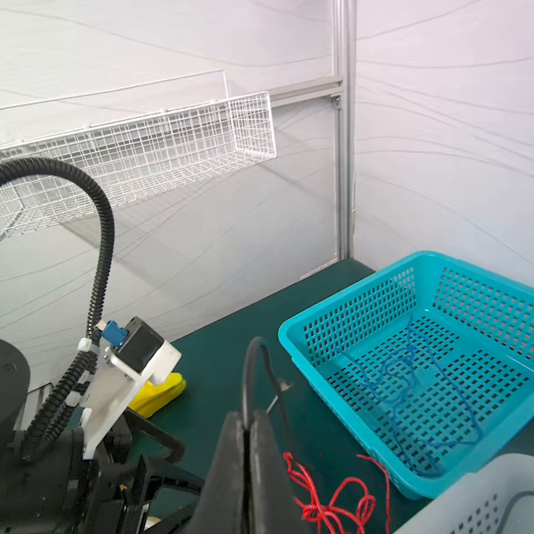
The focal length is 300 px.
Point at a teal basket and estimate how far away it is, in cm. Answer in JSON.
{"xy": [509, 341], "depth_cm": 46.7}
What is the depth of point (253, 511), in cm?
6.2
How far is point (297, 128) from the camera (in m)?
0.635
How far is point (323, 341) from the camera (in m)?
0.499
